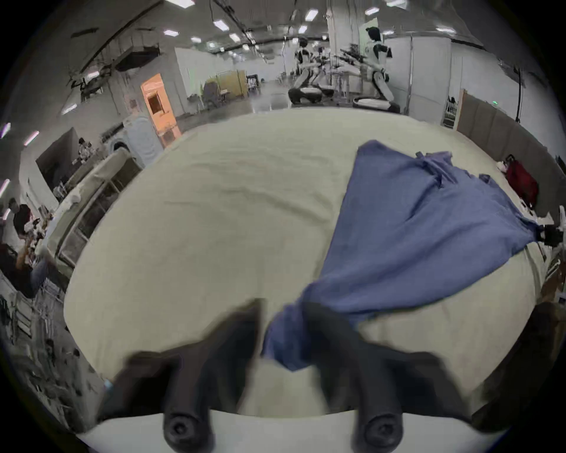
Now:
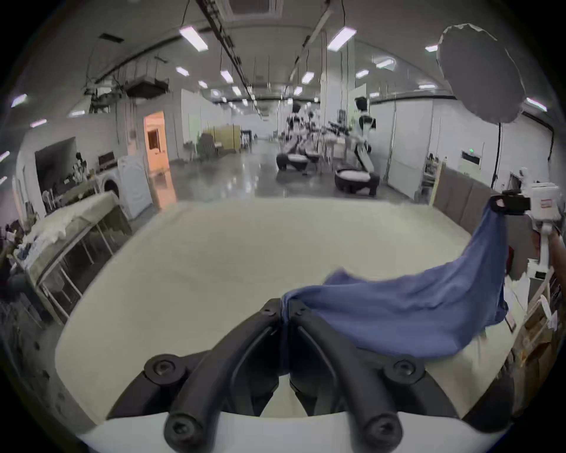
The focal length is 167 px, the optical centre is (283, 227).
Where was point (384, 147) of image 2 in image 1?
[403, 83]
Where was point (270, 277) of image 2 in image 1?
[298, 151]
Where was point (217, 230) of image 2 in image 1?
[237, 133]
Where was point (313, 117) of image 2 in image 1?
[323, 52]
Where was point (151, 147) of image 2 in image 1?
[154, 111]
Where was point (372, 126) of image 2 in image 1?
[388, 56]
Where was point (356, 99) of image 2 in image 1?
[368, 29]
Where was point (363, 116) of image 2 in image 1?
[378, 45]
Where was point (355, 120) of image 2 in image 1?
[369, 49]
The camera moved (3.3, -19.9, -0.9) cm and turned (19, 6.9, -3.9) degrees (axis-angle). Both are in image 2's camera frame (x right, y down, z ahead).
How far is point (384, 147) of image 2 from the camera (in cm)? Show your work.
Match in image 1: (403, 83)
Lens distortion: too large to triangulate
Depth ≈ 290.7 cm
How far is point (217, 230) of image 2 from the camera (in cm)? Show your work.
Match in image 1: (237, 133)
Lens distortion: too large to triangulate
Depth ≈ 67.7 cm
